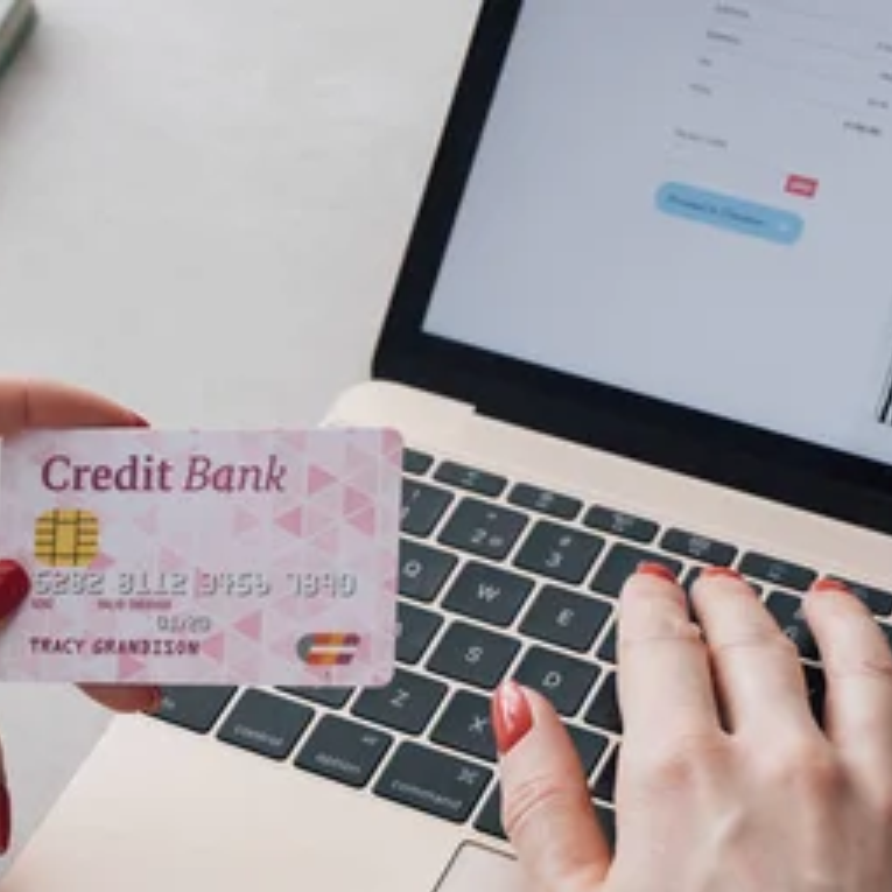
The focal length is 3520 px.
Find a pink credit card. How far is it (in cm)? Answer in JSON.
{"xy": [204, 557], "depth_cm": 76.1}
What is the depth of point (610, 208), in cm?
85.8
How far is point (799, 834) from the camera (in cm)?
75.2
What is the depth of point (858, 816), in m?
0.757
